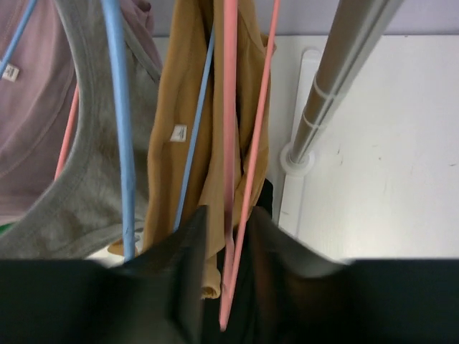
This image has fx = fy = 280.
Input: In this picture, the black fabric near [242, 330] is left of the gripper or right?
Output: right
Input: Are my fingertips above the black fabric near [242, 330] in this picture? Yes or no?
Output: yes
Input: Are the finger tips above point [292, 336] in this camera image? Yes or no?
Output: yes
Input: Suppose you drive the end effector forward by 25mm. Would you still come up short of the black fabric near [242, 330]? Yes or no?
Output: no
